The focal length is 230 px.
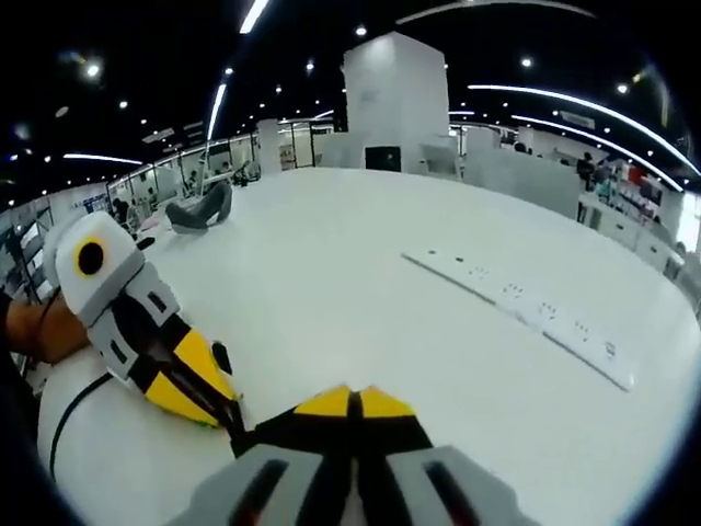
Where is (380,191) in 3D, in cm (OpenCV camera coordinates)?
(7.8, -24.3, 61.4)

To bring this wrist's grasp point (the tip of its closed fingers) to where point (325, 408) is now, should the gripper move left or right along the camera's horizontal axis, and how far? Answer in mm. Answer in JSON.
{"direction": "left", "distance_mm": 22}

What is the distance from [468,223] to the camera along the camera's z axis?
37.5cm

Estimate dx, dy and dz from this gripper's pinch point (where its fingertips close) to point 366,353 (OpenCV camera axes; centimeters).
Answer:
(-0.2, -0.3, 2.7)

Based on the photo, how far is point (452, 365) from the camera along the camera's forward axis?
13.8 centimetres

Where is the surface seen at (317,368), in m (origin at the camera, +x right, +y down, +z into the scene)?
(-0.024, 0.061, 0.145)

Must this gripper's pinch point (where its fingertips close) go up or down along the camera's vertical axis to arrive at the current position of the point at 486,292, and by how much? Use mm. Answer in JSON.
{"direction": "up", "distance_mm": 41}

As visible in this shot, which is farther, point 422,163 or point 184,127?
point 184,127

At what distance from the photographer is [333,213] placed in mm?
447

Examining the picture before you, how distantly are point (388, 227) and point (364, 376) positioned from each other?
270 millimetres

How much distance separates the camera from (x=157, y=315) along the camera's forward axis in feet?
0.365

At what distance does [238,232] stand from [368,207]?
0.268 m

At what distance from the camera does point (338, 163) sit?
140.8cm

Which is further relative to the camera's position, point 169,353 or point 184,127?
point 184,127

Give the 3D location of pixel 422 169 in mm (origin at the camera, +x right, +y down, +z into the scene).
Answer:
(793, -1240, 2350)

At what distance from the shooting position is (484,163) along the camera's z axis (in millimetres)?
716

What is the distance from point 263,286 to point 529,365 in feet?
0.842

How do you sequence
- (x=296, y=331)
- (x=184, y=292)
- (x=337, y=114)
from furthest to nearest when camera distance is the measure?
(x=337, y=114) → (x=184, y=292) → (x=296, y=331)

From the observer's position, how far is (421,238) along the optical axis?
317 millimetres

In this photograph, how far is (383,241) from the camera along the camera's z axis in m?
0.314

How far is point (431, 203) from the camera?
1.631 ft

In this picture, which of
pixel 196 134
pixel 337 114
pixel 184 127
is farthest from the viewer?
pixel 196 134

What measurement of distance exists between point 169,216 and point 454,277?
0.519 meters

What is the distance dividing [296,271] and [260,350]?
116mm

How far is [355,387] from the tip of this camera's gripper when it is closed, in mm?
16

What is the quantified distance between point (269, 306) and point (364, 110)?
10.045ft

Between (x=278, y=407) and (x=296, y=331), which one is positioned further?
(x=296, y=331)
